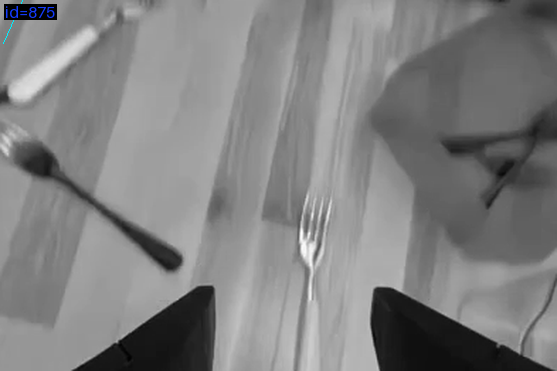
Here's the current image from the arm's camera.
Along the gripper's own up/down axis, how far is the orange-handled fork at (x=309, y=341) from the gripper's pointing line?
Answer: down 5.9 inches
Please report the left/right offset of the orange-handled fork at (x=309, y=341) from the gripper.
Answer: right 1.3 inches
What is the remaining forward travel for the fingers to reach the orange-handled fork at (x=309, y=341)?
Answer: 8.1 inches
